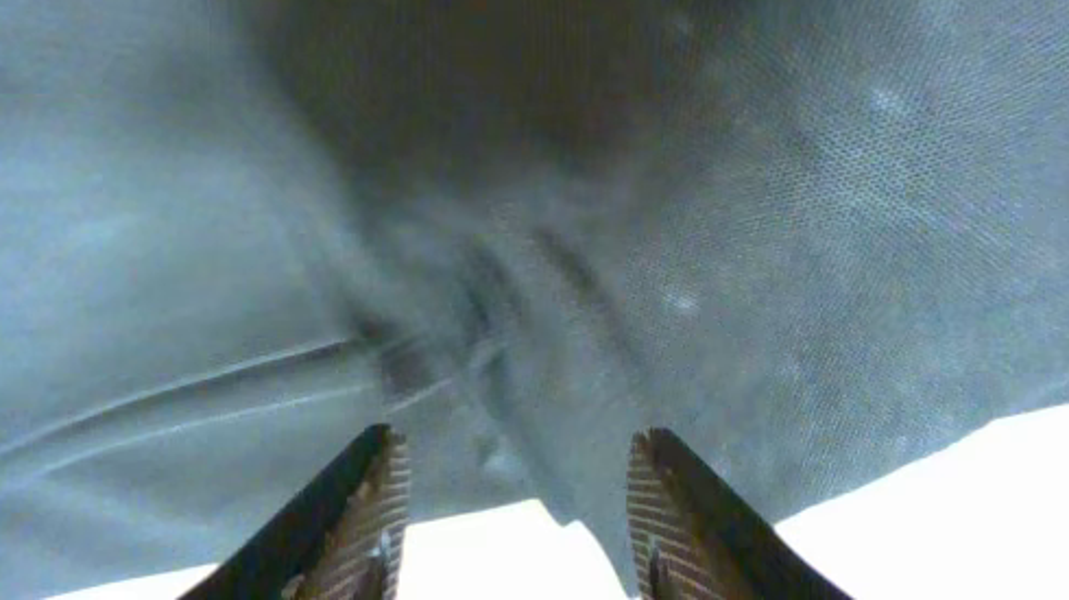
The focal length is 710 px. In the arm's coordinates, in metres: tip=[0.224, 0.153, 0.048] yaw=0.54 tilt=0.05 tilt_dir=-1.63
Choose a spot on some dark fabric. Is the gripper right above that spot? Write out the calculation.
Dark fabric: pixel (537, 134)
Where the gripper would land: (525, 236)
Offset right in the image ≈ 0.002 m
Offset up in the image ≈ 0.023 m
Image right, in the arm's axes = (cos(yaw), sin(yaw)) = (cos(0.54), sin(0.54)) = (0.858, 0.514)
Image up, in the arm's axes = (-sin(yaw), cos(yaw)) = (-0.514, 0.858)
Move = offset right × image right + offset up × image up = 0.002 × (0.858, 0.514) + 0.023 × (-0.514, 0.858) = (-0.010, 0.021) m
New position = tip + move = (0.224, 0.153) + (-0.010, 0.021) = (0.214, 0.174) m
Distance to move = √((-0.010)² + 0.021²) = 0.023 m
Lined up (within 0.02 m)? 0.023 ≥ 0.02, so no
